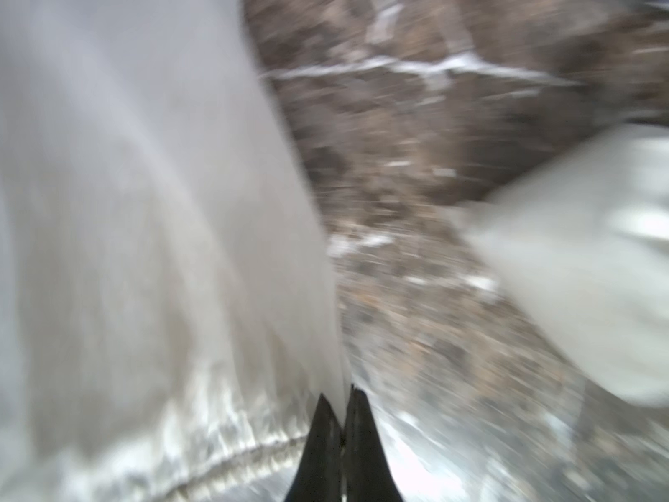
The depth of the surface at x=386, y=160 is 8.3 inches.
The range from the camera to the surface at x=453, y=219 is 8.5 inches.
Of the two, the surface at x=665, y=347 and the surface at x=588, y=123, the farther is the surface at x=588, y=123.
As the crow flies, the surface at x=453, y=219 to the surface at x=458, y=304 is 2.4 inches.
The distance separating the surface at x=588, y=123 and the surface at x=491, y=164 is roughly 3.8 inches.
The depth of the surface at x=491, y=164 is 8.6 inches.
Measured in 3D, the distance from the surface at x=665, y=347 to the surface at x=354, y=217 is 6.8 inches.
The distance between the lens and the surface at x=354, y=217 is 8.2 inches.
